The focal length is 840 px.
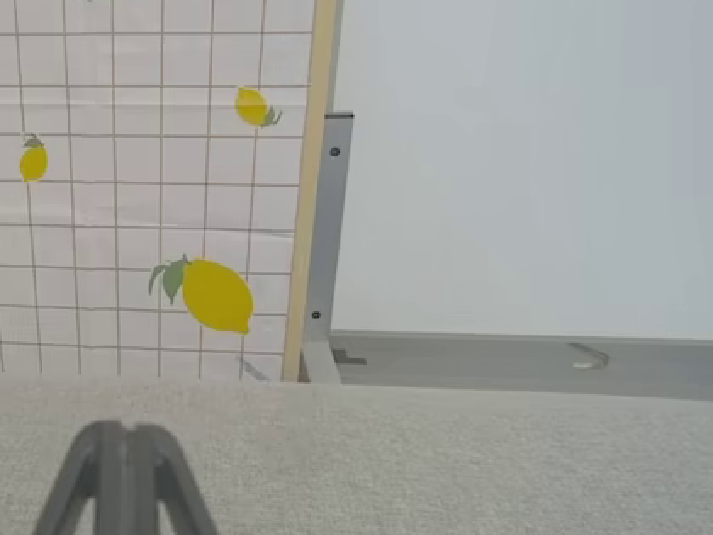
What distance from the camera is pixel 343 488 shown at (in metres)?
0.373

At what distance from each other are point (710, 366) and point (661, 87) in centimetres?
39.8

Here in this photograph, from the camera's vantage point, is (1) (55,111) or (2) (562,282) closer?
(1) (55,111)

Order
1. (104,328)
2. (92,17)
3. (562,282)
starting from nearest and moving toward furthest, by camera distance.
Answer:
1. (92,17)
2. (104,328)
3. (562,282)

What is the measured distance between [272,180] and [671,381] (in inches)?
26.06

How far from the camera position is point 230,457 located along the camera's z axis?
0.386 m

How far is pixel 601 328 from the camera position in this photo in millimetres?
1241

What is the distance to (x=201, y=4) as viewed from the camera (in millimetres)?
855

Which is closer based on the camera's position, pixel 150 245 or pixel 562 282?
pixel 150 245

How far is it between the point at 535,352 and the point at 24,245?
27.98 inches

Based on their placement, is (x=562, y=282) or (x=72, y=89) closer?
(x=72, y=89)

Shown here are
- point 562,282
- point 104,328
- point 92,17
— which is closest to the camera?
point 92,17

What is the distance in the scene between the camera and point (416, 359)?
123.7cm

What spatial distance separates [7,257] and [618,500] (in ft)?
2.392

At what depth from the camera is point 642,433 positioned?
46.3cm

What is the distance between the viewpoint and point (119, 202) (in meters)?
0.912

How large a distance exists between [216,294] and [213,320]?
1.26 inches

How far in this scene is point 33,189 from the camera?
2.928 ft

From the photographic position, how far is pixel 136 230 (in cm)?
92.4

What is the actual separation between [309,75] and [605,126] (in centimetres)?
40.8

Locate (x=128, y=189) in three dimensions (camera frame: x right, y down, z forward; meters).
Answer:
(-0.242, -0.088, 0.907)

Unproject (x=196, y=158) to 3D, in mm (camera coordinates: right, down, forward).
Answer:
(-167, -117, 905)

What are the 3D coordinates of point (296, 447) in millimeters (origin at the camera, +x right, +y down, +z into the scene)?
(-27, 85, 404)
